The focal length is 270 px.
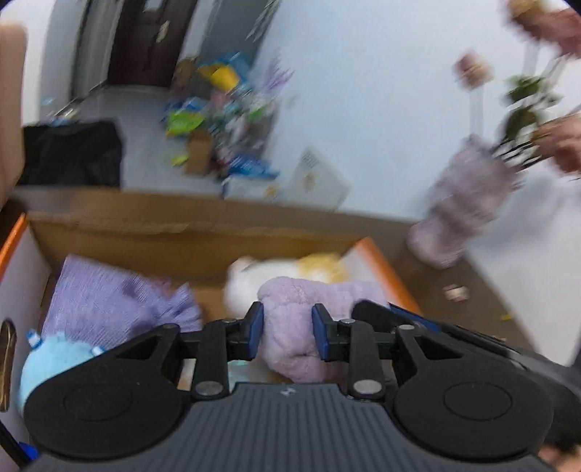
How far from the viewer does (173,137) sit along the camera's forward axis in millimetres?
2206

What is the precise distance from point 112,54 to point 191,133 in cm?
287.7

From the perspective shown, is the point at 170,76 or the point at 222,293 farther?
the point at 170,76

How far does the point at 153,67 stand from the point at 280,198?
350.8cm

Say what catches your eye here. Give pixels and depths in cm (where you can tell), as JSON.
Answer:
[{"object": "fluffy lilac towel", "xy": [291, 327], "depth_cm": 13.6}, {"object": "light blue plush", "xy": [51, 363]}, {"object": "open cardboard box", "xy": [145, 232], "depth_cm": 19.1}, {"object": "purple knitted cloth", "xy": [105, 301], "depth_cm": 15.1}]

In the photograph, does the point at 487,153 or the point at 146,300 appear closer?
the point at 146,300

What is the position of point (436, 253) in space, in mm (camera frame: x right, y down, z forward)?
(268, 21, 442)

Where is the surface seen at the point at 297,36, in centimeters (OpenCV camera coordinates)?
(5.8, -140.9, 146.1)

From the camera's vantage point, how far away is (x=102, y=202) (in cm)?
27.6

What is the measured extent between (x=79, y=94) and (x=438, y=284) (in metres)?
3.871

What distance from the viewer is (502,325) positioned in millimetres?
387

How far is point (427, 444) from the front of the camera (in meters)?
0.037

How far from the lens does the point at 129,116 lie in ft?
7.758

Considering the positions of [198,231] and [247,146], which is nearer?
[198,231]

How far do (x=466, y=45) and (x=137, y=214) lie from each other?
93.4 centimetres

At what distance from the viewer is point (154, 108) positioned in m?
2.747

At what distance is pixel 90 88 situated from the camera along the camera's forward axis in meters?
2.515

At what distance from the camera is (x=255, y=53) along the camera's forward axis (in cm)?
216.2
